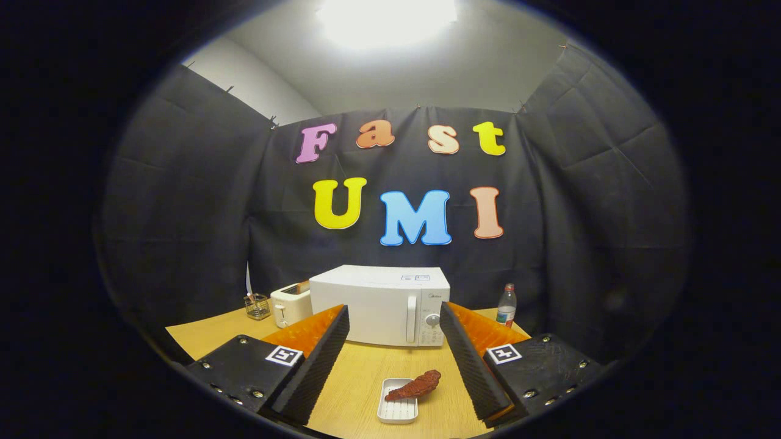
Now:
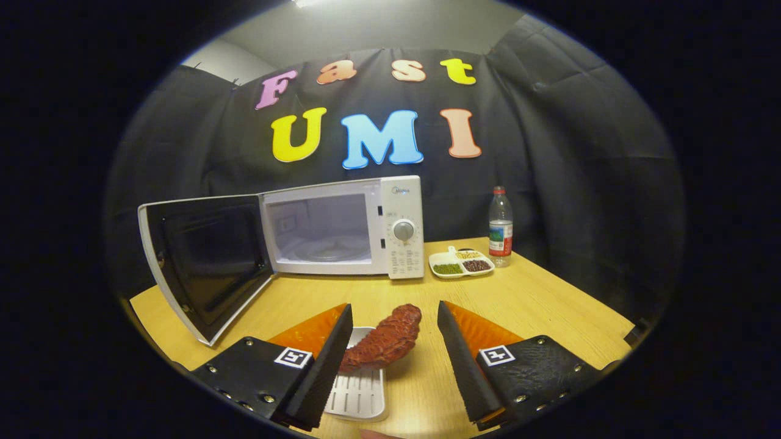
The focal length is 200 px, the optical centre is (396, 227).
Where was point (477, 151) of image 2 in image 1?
[499, 231]
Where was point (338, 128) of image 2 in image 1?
[377, 203]
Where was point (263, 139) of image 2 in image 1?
[304, 198]
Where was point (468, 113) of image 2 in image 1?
[496, 191]
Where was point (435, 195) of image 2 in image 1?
[458, 271]
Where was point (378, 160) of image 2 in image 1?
[412, 239]
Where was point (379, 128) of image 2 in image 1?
[415, 208]
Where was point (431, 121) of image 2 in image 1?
[461, 201]
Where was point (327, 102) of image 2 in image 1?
[367, 172]
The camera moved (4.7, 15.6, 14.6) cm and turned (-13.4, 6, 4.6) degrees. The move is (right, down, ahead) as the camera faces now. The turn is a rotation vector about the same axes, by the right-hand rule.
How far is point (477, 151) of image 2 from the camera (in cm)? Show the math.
In image 1: (499, 231)
Lens distortion: too large to triangulate
Depth ≈ 79.3 cm
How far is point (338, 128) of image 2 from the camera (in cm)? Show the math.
In image 1: (377, 203)
Lens distortion: too large to triangulate
Depth ≈ 78.0 cm
